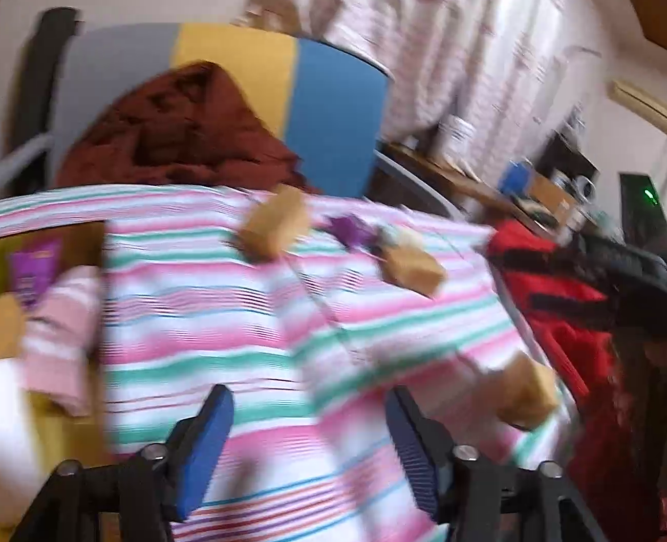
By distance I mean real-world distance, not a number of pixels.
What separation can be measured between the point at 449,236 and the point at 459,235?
0.046 m

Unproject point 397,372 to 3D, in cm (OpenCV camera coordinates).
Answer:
(5.5, 8.4, 25.1)

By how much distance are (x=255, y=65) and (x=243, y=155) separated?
364 mm

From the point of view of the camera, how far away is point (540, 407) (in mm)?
219

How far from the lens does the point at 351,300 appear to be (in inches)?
12.35

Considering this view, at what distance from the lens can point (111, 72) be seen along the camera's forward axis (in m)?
0.603

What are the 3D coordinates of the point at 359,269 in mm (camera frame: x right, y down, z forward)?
(30, -1, 370)

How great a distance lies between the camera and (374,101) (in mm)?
1028

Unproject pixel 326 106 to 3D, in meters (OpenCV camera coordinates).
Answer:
(-0.015, -0.556, 0.956)

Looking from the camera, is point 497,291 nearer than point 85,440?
No

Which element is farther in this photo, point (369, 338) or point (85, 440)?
point (369, 338)

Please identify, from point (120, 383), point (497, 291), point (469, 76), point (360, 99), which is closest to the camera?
point (120, 383)

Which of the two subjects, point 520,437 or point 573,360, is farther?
point 573,360

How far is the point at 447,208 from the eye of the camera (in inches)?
33.87

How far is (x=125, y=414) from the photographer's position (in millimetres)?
148

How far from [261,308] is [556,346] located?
14.78 inches

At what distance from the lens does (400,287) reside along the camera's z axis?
1.223 ft

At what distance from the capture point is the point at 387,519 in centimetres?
14.9

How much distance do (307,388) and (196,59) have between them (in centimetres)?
94.7

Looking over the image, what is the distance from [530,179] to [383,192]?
1478 mm

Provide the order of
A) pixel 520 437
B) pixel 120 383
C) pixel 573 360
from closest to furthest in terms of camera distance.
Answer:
pixel 120 383 → pixel 520 437 → pixel 573 360

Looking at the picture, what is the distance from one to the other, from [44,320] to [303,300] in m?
0.220

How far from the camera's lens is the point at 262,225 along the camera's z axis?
31.7 centimetres
